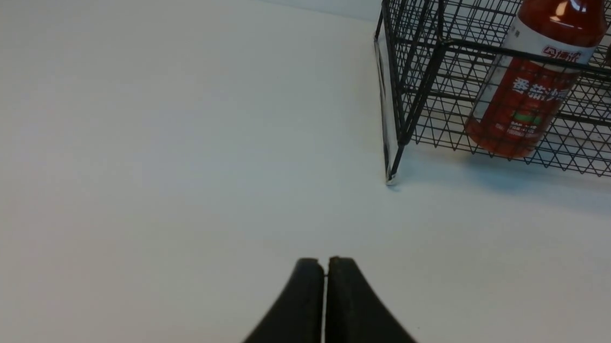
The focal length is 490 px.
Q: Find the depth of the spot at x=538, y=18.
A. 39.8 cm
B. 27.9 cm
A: B.
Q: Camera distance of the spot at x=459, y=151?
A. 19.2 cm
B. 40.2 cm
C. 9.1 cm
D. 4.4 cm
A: B.
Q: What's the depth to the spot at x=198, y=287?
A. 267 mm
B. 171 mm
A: A.
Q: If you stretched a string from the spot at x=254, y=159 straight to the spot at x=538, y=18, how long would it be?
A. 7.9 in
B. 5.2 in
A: A.
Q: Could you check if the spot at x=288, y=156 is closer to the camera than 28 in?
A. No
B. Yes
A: B.
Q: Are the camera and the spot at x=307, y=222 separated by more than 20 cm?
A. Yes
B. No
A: A.
